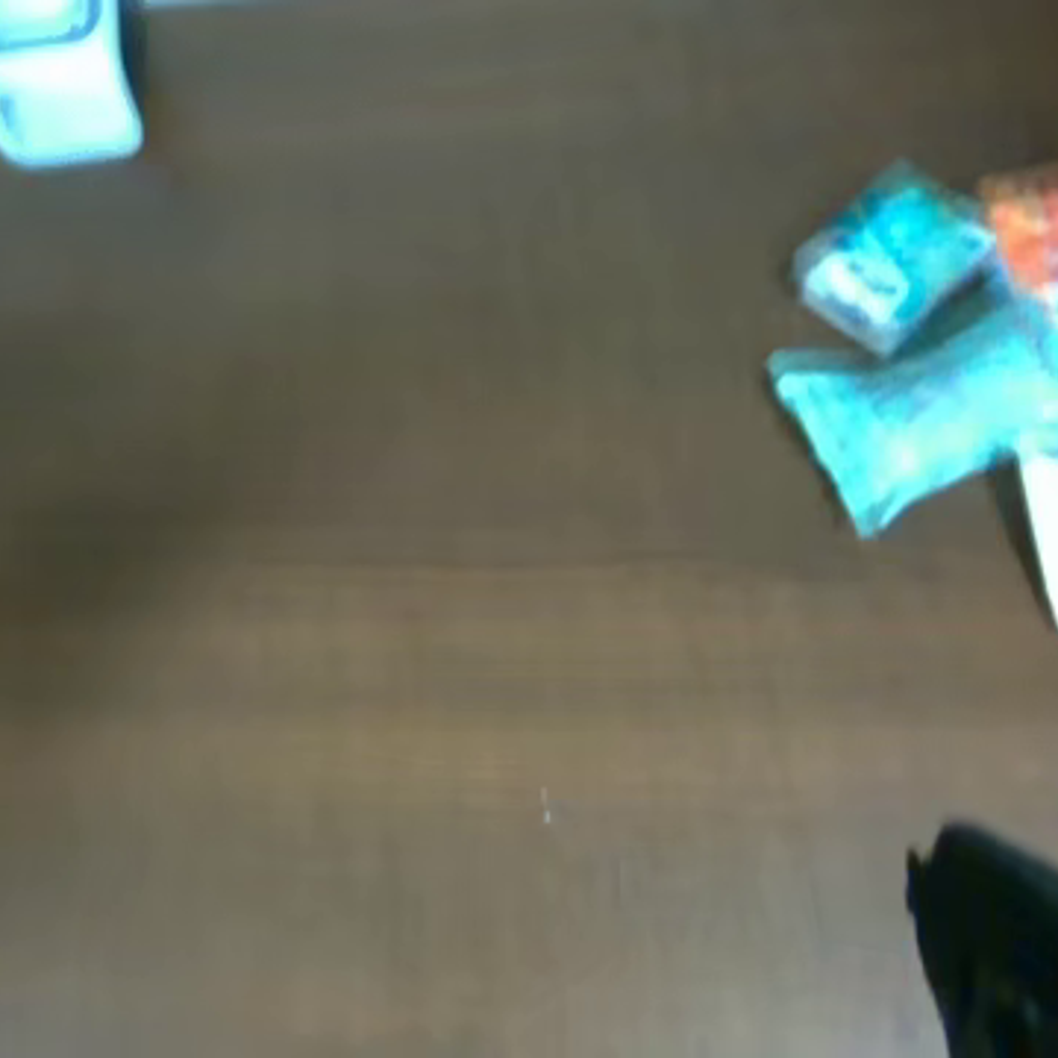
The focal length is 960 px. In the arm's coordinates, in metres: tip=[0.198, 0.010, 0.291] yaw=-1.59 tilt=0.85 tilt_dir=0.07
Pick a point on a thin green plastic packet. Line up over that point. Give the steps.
Thin green plastic packet: at (983, 395)
Going straight down, the gripper lands at: (505, 931)
Offset right in the picture: about 0.212 m
Offset up in the picture: about 0.211 m
Picture right, in the arm's axes = (cos(yaw), sin(yaw)) = (cos(-1.59), sin(-1.59)) = (-0.019, -1.000)
Picture up, in the arm's axes = (-sin(yaw), cos(yaw)) = (1.000, -0.019)
Move = offset right * picture right + offset up * picture up = 0.212 * (-0.019, -1.000) + 0.211 * (1.000, -0.019) = (0.207, -0.216) m
Goal = tip + move = (0.198, 0.010) + (0.207, -0.216) = (0.405, -0.206) m
Distance to move = sqrt(0.207^2 + (-0.216)^2) = 0.299 m
Already lined up (within 0.02 m)? 0.299 >= 0.02, so no
